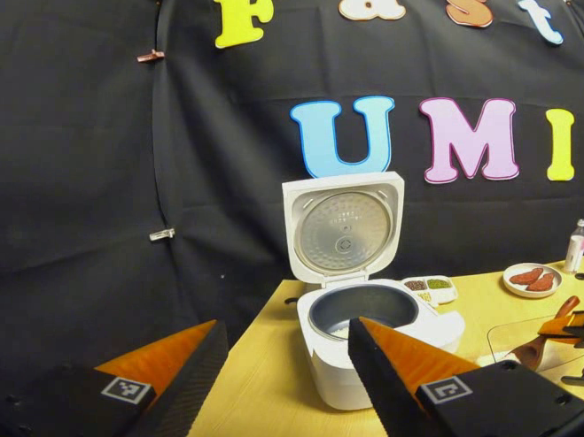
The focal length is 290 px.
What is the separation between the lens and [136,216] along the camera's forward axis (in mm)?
829

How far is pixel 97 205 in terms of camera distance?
68.4 cm

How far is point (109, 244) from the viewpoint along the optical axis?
28.31 inches

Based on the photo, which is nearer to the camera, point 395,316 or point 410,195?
point 395,316

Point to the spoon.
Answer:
[568, 304]

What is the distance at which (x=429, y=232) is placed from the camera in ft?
2.87

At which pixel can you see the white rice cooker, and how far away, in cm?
(334,365), 32.6 cm

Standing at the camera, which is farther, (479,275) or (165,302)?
(165,302)

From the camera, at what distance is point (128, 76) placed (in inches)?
29.64

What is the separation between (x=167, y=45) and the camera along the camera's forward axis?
33.36 inches

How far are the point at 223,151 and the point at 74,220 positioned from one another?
21.86 inches

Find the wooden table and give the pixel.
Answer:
(264, 419)

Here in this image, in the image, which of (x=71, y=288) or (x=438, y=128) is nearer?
(x=71, y=288)

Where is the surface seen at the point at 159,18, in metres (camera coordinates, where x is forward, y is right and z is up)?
(0.803, -0.554, 0.942)

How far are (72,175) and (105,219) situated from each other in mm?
182

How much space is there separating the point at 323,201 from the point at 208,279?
717mm

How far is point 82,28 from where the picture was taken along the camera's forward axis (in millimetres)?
512

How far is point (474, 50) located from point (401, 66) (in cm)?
30.4

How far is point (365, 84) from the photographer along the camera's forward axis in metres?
0.79

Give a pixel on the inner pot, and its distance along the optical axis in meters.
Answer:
(361,309), 0.585 meters

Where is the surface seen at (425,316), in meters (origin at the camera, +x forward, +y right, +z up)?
(0.431, 0.233, -0.199)
